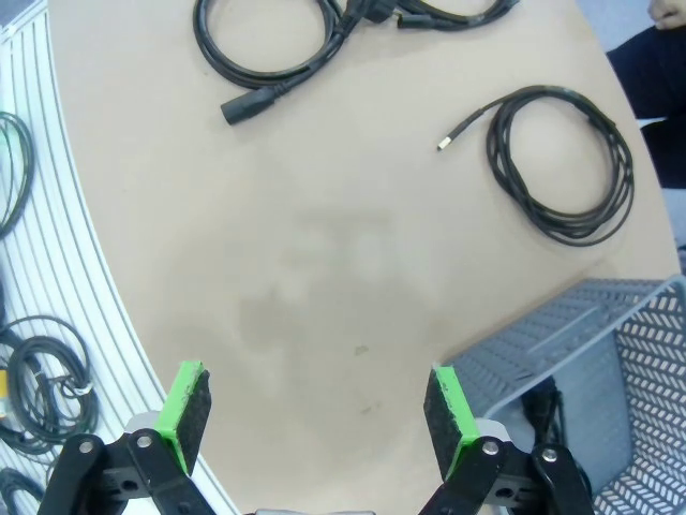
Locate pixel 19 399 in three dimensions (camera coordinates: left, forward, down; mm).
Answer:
(522, 445, 215)

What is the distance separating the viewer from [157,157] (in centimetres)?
32.5

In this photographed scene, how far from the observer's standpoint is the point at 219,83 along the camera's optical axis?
0.32 metres

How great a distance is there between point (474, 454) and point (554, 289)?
32.2 cm

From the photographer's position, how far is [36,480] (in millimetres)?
475

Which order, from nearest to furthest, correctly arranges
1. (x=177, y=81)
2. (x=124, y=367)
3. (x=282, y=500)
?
(x=177, y=81), (x=282, y=500), (x=124, y=367)

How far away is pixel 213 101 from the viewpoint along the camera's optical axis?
325 mm

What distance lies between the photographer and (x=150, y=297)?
1.085 feet

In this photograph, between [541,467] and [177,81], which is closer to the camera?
[541,467]

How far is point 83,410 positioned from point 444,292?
1.727 ft

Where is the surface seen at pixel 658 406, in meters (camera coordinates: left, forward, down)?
(-0.339, 0.299, 0.150)

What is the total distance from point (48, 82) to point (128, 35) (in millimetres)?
282

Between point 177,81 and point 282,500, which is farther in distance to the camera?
point 282,500

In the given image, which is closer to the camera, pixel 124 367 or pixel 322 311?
pixel 322 311

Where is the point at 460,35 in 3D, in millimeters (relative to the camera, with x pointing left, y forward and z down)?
(-118, 333, -232)

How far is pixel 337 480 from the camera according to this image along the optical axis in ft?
1.14

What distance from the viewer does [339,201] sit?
1.101ft

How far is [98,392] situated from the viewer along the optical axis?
18.72 inches

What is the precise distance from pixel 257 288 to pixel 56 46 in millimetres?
376

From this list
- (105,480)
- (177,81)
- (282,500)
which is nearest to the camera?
(105,480)

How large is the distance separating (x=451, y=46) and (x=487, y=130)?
0.304ft

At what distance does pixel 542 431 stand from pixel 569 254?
18.1 centimetres

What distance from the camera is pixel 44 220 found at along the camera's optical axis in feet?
1.52
